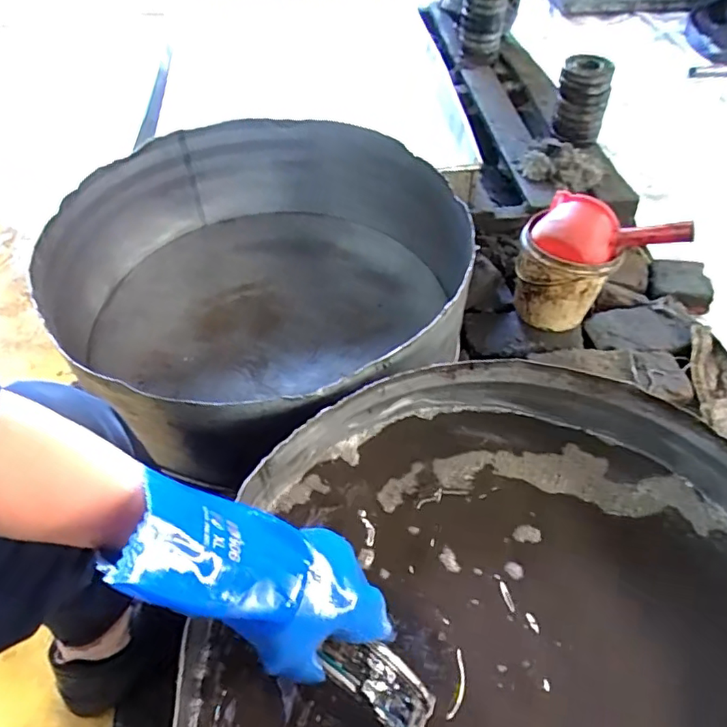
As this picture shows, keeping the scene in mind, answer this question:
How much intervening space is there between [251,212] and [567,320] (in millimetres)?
585

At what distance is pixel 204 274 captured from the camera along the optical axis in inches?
34.57

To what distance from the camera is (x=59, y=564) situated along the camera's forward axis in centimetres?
41.3

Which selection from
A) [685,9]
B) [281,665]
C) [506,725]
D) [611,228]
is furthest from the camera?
[685,9]

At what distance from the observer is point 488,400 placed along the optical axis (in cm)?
61.3

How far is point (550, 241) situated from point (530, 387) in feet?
1.14

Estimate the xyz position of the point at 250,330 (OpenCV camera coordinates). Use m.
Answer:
(-0.169, -0.049, 0.807)

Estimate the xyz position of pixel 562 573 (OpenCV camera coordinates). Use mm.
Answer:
(189, 200, 513)

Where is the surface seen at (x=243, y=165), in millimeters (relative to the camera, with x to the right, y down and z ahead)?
(-195, -320, 874)

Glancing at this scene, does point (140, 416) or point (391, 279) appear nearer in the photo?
point (140, 416)

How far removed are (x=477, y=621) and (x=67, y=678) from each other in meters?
0.49

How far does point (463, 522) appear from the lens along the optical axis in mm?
541

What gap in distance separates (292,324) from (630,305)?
2.141 feet

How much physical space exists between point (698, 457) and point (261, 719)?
47.4 cm

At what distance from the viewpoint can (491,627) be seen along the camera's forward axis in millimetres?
476

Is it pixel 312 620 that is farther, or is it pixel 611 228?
pixel 611 228

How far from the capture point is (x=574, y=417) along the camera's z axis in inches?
23.66

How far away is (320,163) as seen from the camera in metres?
0.85

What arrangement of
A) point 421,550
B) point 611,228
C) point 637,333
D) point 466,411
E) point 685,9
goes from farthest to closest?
point 685,9
point 637,333
point 611,228
point 466,411
point 421,550

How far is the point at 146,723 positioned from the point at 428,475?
468 millimetres

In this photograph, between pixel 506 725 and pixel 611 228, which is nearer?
pixel 506 725

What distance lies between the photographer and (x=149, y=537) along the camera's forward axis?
301mm

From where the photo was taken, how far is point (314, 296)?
853 millimetres
